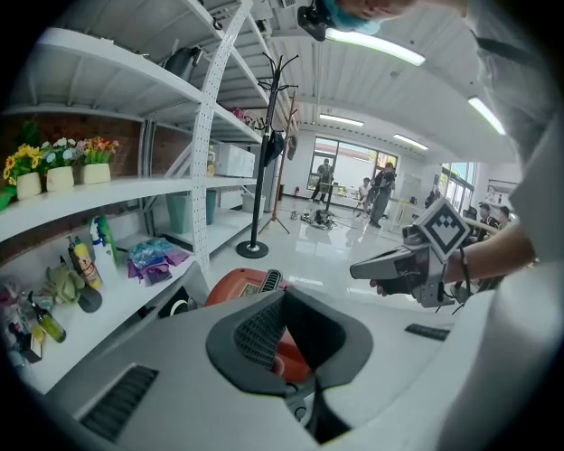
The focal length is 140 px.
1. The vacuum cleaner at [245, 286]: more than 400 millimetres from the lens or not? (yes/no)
no
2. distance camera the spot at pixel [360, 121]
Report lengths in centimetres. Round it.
Roughly 274 centimetres from the viewpoint.
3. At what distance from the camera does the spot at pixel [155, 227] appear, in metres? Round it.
The depth is 0.88 metres.
